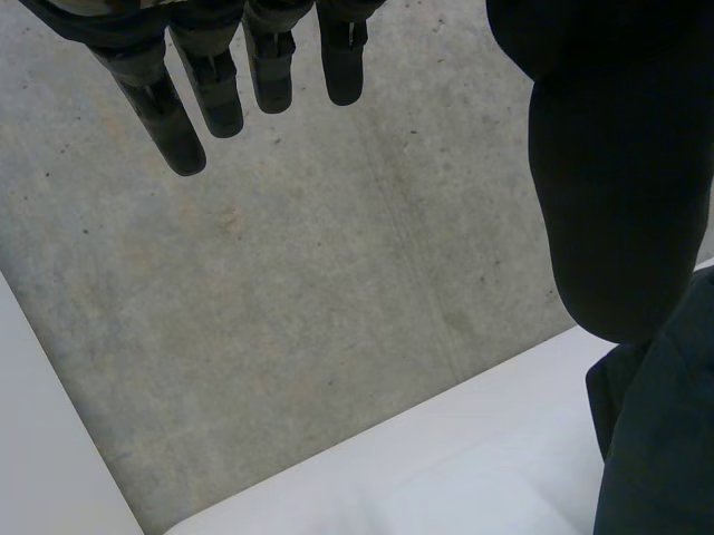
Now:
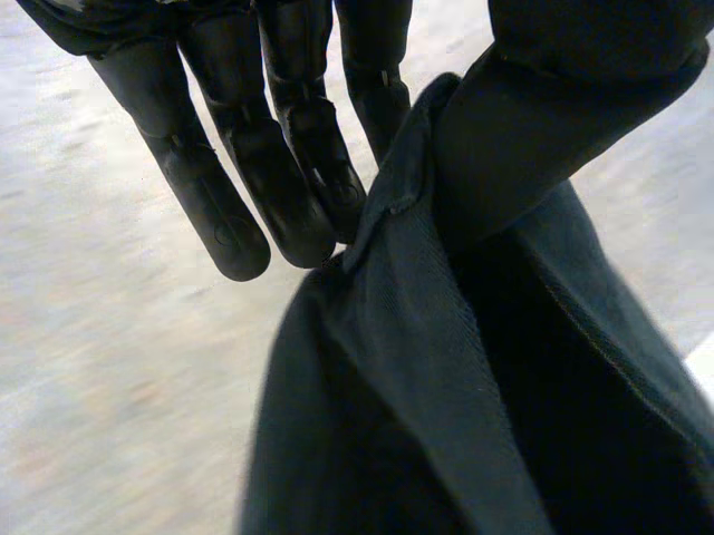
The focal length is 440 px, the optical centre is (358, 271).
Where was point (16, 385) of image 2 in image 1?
[122, 190]
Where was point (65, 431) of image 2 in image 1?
[162, 236]
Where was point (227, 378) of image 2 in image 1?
[294, 219]
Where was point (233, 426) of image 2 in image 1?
[295, 258]
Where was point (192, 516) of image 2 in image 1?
[256, 318]
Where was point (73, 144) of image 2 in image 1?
out of view
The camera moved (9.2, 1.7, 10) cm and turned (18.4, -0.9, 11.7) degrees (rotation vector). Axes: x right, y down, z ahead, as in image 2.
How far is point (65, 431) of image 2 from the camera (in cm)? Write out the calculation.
Match in image 1: (162, 236)
Lens distortion: small
With the camera's turn undone = (162, 236) rotated by (-18.4, 0.9, -11.7) degrees = (174, 420)
Disparity in x = 174 - 65 = 109 px
Pixels from centre = 174 - 358 = -184 px
Depth = (focal length · move right - pixels from centre · move ahead) / disparity = (440 · 9.2 - (-184) · 10) / 109 = (4048 - (-1840)) / 109 = 5888 / 109 = 54.0 cm
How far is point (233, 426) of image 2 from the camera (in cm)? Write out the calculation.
Match in image 1: (295, 258)
Lens distortion: small
With the camera's turn undone = (295, 258) rotated by (-18.4, 0.9, -11.7) degrees = (313, 415)
Disparity in x = 313 - 233 = 80 px
Pixels from centre = 313 - 358 = -45 px
Depth = (focal length · move right - pixels from centre · move ahead) / disparity = (440 · 9.2 - (-45) · 10) / 80 = (4048 - (-450)) / 80 = 4498 / 80 = 56.2 cm
